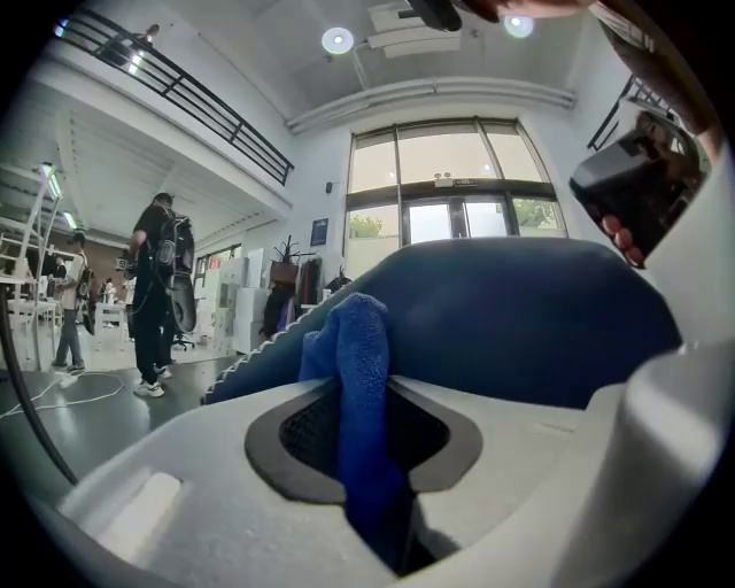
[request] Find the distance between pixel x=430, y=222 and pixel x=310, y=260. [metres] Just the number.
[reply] 1.79
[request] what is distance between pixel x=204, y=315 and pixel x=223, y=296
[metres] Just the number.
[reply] 1.50
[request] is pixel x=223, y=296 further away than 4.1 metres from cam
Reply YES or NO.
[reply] NO
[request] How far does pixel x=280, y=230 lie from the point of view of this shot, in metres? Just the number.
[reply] 2.89
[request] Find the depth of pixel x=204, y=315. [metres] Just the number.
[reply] 3.08
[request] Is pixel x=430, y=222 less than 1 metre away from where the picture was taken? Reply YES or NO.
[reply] NO
